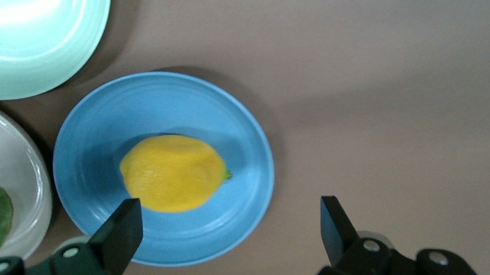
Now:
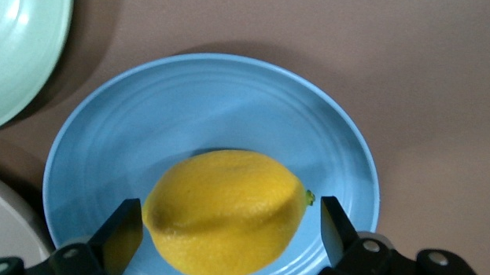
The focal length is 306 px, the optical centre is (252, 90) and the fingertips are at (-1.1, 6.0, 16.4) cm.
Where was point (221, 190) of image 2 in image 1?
[172, 156]
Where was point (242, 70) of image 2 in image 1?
[200, 87]
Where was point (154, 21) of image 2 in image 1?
[155, 40]
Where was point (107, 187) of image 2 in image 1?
[98, 147]
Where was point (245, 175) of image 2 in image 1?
[188, 150]
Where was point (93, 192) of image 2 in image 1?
[88, 149]
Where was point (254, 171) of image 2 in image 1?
[195, 149]
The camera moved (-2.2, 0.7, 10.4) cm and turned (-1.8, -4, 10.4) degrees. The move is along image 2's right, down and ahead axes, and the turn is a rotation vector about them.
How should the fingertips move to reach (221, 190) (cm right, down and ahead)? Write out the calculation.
Same point in image 1: (172, 156)
Lens distortion: small
Corrected for the turn = (172, 156) rotated by (1.8, 4, -10.4) degrees = (207, 156)
Parallax in y = 156 - 190 = -34 px
Pixels from centre = 156 - 90 = 66 px
Depth = (focal length · move down - pixels from centre · move ahead) / parallax = (306 · 0.7 - 66 · 10.4) / (-34) = (214.2 - 686.4) / (-34) = -472.2 / (-34) = 13.9 cm
Right of the camera = (x - centre x) · depth / focal length = (221 - 252) · 13.9 / 306 = -1.4 cm
Down from the camera = (y - centre y) · depth / focal length = (190 - 90) · 13.9 / 306 = 4.5 cm
Offset = (right, down, depth) - fingertips = (-1.4, 4.5, 13.9) - (-1.1, 6.0, 16.4) = (-0.3, -1.5, -2.5) cm
Between the fingers? maybe
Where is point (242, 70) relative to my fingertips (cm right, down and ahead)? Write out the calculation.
Same point in image 1: (200, 87)
Lens distortion: small
Corrected for the turn = (200, 87) rotated by (1.8, 4, -10.4) degrees = (221, 85)
Parallax in x = 221 - 242 = -21 px
Pixels from centre = 221 - 252 = -31 px
Depth = (focal length · move right - pixels from centre · move ahead) / parallax = (306 · (-2.2) - (-31) · 10.4) / (-21) = (-673.2 - (-322.4)) / (-21) = -350.8 / (-21) = 16.7 cm
Right of the camera = (x - centre x) · depth / focal length = (242 - 252) · 16.7 / 306 = -0.5 cm
Down from the camera = (y - centre y) · depth / focal length = (70 - 90) · 16.7 / 306 = -1.1 cm
Offset = (right, down, depth) - fingertips = (-0.5, -1.1, 16.7) - (-1.1, 6.0, 16.4) = (0.6, -7.1, 0.3) cm
Between the fingers? no
